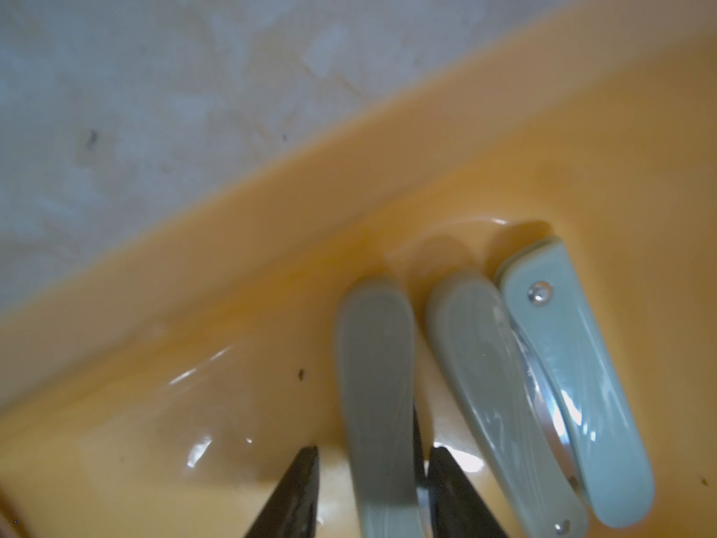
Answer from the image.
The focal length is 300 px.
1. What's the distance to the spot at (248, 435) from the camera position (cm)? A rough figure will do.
9 centimeters.
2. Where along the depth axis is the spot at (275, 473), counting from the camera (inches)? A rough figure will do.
I'd say 4 inches.
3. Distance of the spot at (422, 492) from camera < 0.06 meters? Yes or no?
No.
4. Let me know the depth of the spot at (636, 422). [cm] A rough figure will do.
I'd say 10 centimeters.
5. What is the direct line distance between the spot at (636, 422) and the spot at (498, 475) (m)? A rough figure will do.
They're about 0.05 meters apart.
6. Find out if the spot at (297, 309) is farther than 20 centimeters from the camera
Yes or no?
No.
